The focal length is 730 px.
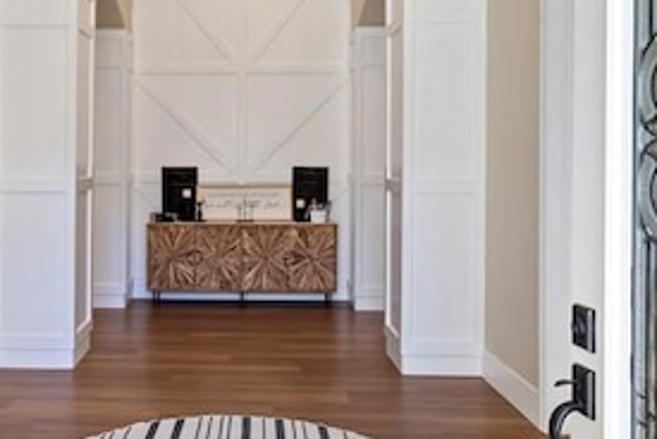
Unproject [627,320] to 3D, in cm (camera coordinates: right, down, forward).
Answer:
(46, 16, 125)

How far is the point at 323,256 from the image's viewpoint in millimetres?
6830

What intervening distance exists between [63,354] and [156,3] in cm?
363

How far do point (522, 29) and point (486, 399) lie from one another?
2135 millimetres

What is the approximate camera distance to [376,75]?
660 centimetres

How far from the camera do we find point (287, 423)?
393 cm

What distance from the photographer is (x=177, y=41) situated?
682cm

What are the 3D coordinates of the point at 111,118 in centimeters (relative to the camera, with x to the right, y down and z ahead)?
(-200, -93, 638)

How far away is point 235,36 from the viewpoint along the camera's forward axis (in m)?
6.88

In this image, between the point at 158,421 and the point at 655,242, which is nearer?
the point at 655,242

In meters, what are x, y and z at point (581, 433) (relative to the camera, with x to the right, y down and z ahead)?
(0.42, 0.36, 1.36)

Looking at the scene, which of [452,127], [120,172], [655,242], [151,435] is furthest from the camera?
[120,172]

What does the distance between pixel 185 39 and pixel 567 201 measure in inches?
165

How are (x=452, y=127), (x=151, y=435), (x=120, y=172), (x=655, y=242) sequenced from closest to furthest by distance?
(x=655, y=242), (x=151, y=435), (x=452, y=127), (x=120, y=172)

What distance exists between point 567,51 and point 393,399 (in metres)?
2.16

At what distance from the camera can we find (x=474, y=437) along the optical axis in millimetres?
3893

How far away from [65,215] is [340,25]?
3.48m

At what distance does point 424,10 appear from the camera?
4.76 meters

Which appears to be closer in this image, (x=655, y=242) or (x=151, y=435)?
(x=655, y=242)

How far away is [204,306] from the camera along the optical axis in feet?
22.2

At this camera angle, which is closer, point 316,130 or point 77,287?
point 77,287

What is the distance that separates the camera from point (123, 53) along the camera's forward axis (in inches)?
249

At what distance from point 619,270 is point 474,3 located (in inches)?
152
